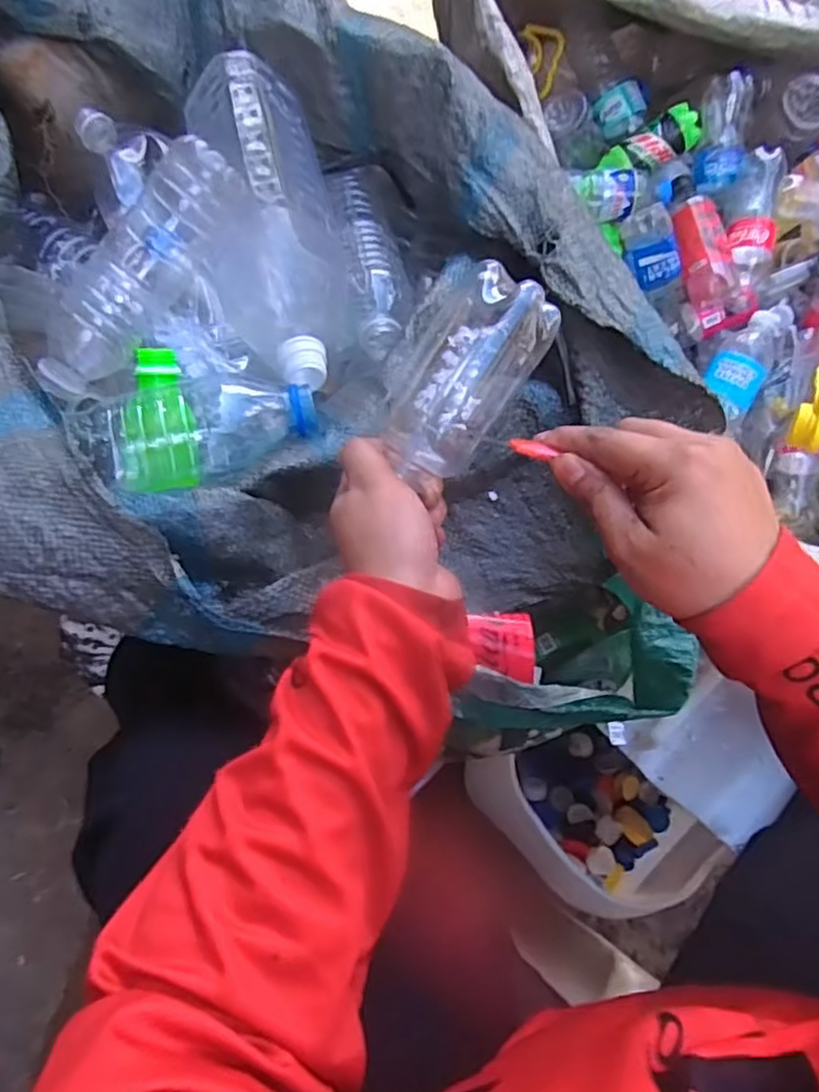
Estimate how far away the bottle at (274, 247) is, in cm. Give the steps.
Edge pixels: (221, 52), (316, 391)
True span ≈ 26.0 cm
Span in the image = √((316 − 221)² + (391 − 52)²) = 352 px
Focal length ≈ 700 px
Distance = focal length × true span / span in the image = 700 × 26.0 / 352 = 51.7 cm
